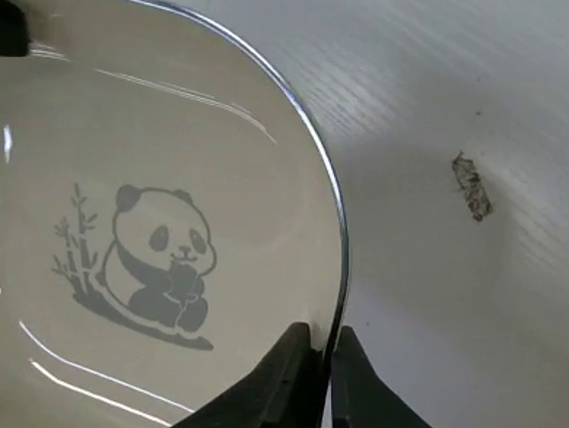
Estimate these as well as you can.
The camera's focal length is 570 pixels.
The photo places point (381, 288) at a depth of 11 in.
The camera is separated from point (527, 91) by 10 in.
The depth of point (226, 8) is 12 in.
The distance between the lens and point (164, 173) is 7 in.
